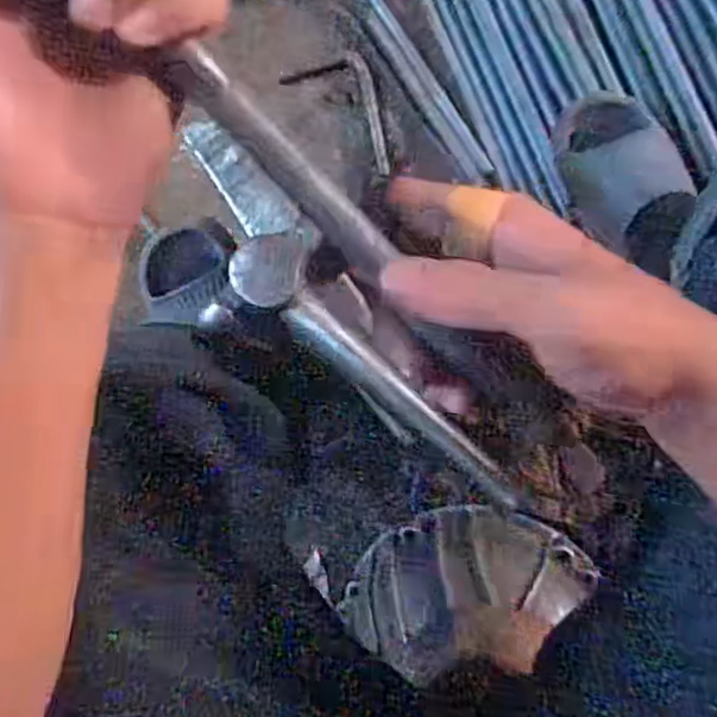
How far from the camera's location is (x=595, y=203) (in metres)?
0.775

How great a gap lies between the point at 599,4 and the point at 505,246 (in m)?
0.662

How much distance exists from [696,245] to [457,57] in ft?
1.208

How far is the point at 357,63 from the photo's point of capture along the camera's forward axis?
0.885 m

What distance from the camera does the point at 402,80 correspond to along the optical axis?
874 millimetres

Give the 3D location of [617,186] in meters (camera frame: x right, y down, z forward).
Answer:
(0.258, -0.173, 0.760)

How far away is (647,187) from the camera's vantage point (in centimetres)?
74.3

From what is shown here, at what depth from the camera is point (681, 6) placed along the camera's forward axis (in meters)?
0.780

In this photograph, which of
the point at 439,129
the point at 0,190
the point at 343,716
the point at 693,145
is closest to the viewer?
the point at 0,190

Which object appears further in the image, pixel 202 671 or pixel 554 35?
pixel 554 35

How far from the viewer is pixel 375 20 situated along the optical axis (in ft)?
2.871

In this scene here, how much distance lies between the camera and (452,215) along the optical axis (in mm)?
269

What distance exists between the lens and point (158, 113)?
241mm

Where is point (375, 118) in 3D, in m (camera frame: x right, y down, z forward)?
(0.019, -0.286, 0.886)

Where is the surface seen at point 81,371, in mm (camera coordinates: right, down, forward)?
(-99, 4, 266)

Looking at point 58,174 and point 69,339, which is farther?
point 69,339

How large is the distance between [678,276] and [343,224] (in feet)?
1.587

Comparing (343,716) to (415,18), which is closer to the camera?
(343,716)

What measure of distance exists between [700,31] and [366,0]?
14.44 inches

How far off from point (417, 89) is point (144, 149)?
0.689 m

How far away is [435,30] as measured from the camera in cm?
85.8

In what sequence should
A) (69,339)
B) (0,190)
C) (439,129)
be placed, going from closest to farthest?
(0,190) < (69,339) < (439,129)
